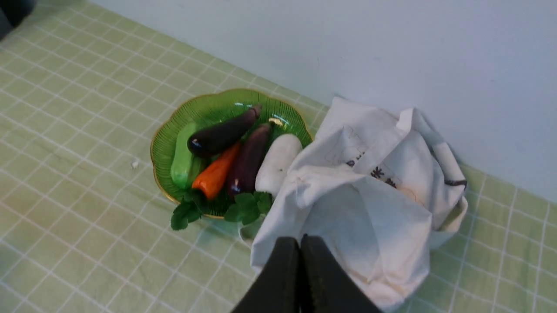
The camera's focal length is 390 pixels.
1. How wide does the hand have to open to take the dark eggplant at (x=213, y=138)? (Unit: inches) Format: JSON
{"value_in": 1.4}
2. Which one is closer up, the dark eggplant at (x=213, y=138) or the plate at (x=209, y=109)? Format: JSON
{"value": "dark eggplant"}
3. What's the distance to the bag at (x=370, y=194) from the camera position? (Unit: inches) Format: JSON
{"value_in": 20.7}
